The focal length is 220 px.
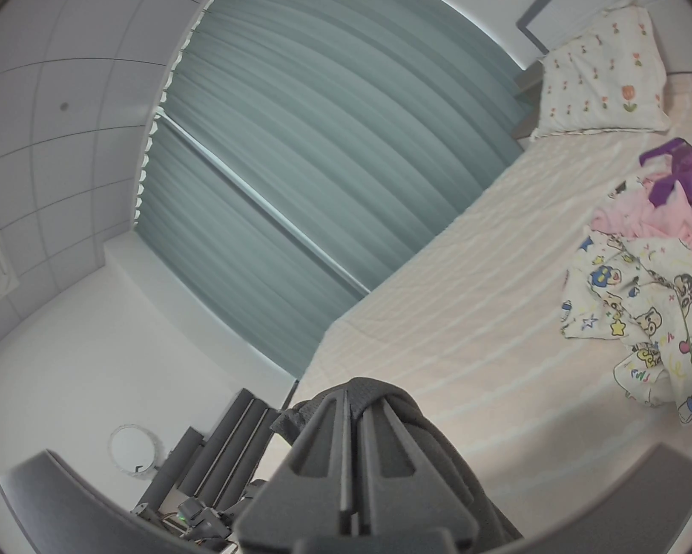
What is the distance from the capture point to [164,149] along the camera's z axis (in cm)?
153.2

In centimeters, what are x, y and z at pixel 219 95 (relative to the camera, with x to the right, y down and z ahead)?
(-95.9, -136.9, 122.6)

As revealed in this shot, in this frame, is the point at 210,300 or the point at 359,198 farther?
the point at 210,300

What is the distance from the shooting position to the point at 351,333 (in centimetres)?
107.6

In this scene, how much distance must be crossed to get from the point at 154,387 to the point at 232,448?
1.02 m

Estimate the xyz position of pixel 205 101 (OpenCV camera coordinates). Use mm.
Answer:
(-1102, -1376, 1264)

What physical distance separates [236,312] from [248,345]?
0.46m

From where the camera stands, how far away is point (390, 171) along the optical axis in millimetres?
1260

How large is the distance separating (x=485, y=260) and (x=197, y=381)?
2.75 metres

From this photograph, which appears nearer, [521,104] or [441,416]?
[441,416]

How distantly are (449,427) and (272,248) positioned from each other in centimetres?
168.7

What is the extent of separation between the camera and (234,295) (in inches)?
82.76

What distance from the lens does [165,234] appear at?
2.00 metres

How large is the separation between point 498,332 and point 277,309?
1.92 metres

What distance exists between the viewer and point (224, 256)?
190.2 cm

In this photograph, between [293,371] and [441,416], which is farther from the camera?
[293,371]

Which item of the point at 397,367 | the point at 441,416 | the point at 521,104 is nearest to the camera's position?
the point at 441,416

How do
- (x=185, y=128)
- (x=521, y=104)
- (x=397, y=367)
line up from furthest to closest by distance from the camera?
(x=185, y=128) → (x=521, y=104) → (x=397, y=367)

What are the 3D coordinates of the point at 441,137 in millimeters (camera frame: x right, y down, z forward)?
(555, -808, 1089)

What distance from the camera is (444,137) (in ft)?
3.56

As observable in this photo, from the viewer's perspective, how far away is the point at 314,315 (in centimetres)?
194.7

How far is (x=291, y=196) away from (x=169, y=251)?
175.7 centimetres

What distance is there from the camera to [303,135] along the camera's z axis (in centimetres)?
127.0
